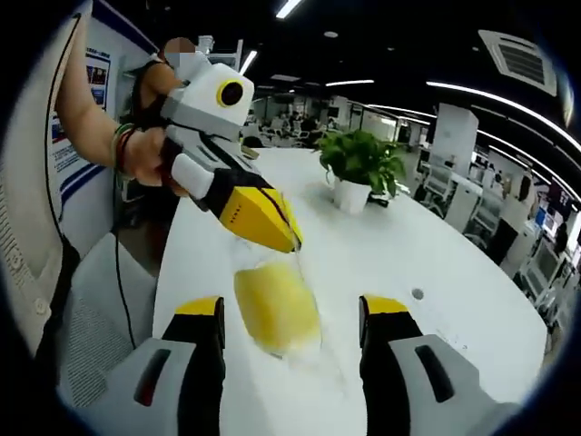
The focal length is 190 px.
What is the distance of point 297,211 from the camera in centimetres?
70.7

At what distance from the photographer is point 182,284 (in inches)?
14.12

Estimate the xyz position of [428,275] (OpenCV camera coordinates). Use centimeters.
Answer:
(40.2, 17.9, 44.2)

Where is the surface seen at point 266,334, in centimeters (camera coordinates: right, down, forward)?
(-2.0, 9.4, 12.9)

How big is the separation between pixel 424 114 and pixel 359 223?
5.64m

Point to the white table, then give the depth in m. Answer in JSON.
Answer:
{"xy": [390, 254], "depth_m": 0.525}

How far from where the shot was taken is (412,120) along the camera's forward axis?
14.129ft

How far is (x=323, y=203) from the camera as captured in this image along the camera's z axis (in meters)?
0.78

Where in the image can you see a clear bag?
(304,341)

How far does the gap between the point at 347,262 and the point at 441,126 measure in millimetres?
5678

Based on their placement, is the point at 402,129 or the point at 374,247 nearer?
the point at 374,247

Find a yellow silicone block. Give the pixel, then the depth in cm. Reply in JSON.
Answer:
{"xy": [277, 309], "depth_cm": 12.4}

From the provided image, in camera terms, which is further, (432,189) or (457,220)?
(432,189)

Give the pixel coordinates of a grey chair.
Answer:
(100, 309)

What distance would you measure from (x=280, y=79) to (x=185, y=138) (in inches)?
252.96

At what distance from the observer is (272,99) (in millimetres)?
5229

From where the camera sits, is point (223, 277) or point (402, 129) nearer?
point (223, 277)

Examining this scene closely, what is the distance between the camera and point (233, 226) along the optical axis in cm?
11.3

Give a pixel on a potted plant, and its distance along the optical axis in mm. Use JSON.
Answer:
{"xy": [363, 163], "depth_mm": 605}

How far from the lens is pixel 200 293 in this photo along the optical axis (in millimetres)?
349

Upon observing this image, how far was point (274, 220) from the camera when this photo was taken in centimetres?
11.0

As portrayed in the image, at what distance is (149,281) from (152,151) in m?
0.34
